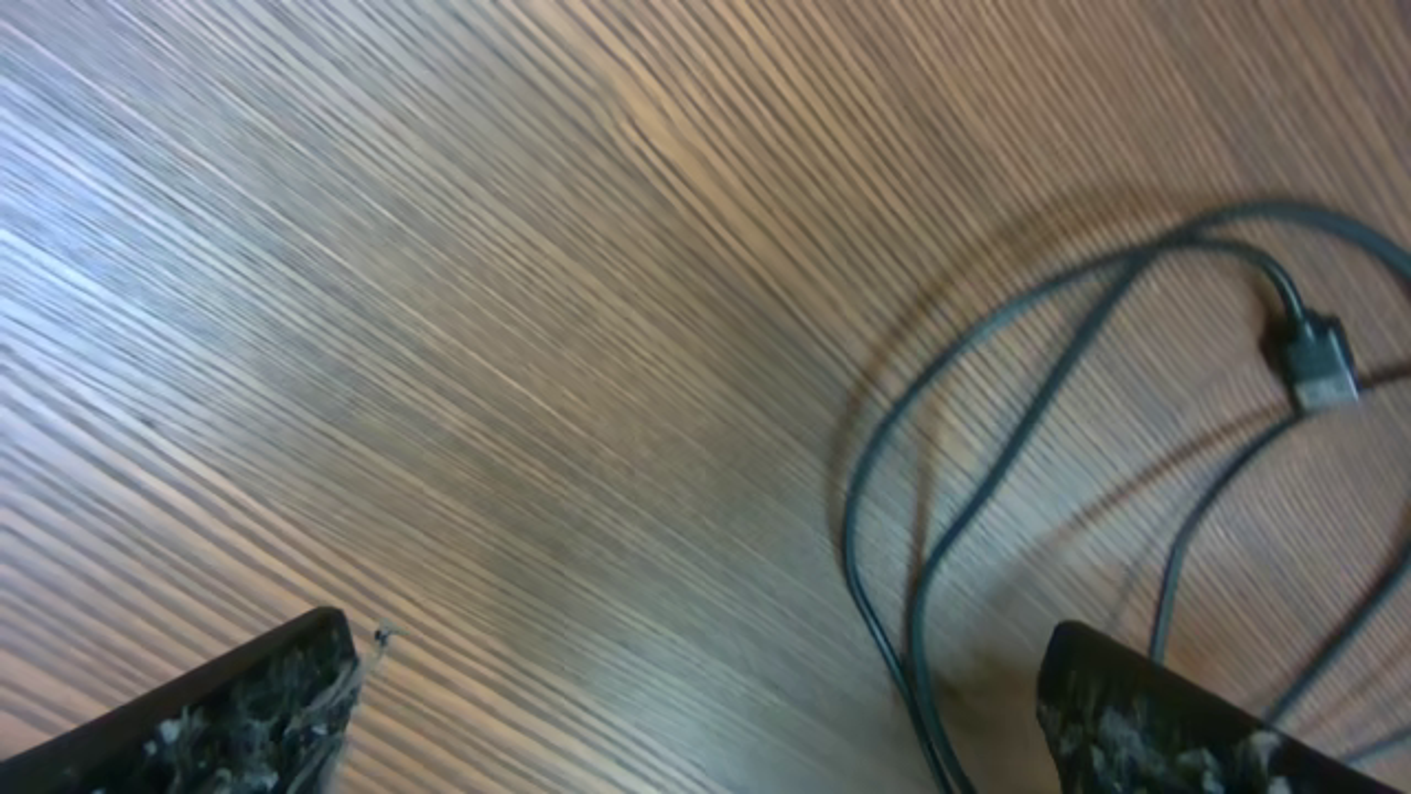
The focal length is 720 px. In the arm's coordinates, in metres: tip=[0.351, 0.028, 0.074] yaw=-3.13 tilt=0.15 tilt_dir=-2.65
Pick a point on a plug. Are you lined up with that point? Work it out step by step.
Plug: pixel (1317, 358)
Where the gripper would land: (657, 403)
Error right in the image: about 0.169 m
Error up in the image: about 0.009 m
Image right, in the arm's axes = (cos(yaw), sin(yaw)) = (cos(-3.13), sin(-3.13)) = (-1.000, -0.012)
Image up, in the arm's axes = (-sin(yaw), cos(yaw)) = (0.012, -1.000)
Move = error right * image right + error up * image up = 0.169 * (-1.000, -0.012) + 0.009 * (0.012, -1.000) = (-0.169, -0.011) m
Target = tip + move = (0.351, 0.028) + (-0.169, -0.011) = (0.182, 0.017) m
Length of the move = sqrt((-0.169)^2 + (-0.011)^2) = 0.169 m
Lined up (within 0.02 m)? 0.169 >= 0.02, so no
